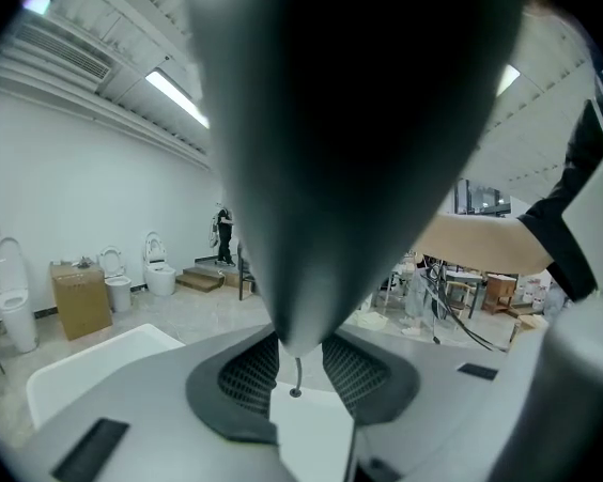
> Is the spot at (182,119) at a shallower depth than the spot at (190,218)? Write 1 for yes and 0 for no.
1
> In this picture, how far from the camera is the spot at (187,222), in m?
2.97 m
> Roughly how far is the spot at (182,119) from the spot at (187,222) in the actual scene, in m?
2.00 m
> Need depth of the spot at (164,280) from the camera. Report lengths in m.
2.01 m
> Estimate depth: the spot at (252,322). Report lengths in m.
1.80 m
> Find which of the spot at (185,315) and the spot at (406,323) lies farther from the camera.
the spot at (406,323)
